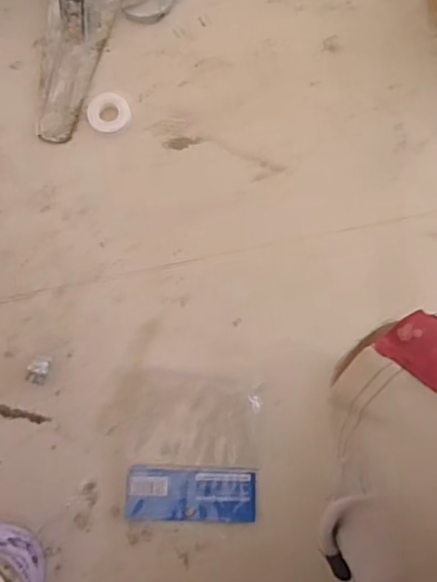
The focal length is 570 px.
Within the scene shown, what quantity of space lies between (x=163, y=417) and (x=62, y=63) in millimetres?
450

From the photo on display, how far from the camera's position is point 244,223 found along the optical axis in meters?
0.69

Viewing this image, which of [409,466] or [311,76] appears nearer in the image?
[409,466]

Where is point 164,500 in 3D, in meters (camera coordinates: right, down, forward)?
(-0.057, 0.221, 0.660)

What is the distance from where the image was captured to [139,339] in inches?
26.85

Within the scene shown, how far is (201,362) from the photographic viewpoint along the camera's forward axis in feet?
2.23

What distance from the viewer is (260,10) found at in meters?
0.71

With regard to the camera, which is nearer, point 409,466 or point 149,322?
point 409,466

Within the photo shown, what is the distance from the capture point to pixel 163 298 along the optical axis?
0.68 m

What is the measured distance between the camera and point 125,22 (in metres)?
0.71

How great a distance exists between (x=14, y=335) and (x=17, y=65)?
33.7 centimetres

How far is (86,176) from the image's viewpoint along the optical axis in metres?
0.70

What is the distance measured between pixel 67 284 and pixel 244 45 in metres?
0.38

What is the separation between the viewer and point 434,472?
24.4cm

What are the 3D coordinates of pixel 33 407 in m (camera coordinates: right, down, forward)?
(-0.204, 0.126, 0.673)

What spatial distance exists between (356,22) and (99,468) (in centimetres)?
62.9

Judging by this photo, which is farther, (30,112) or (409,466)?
(30,112)

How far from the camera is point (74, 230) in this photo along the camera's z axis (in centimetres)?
68.8

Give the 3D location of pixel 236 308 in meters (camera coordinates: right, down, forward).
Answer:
(0.022, 0.018, 0.684)

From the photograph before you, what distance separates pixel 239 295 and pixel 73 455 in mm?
252

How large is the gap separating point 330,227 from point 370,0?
0.32 m
